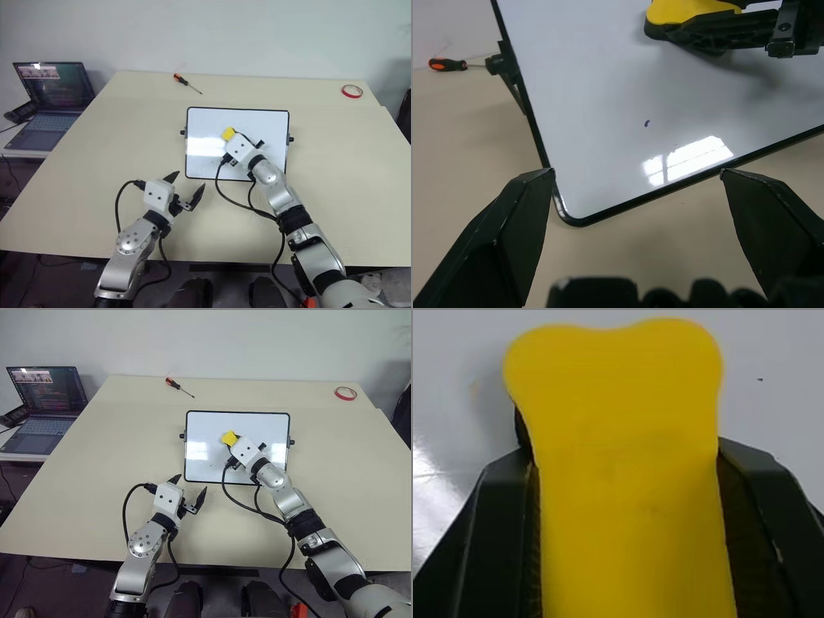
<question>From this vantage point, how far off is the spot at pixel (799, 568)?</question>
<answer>6.9 cm</answer>
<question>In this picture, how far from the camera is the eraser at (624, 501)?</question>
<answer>8.9 cm</answer>
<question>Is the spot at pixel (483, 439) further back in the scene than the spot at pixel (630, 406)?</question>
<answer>Yes</answer>
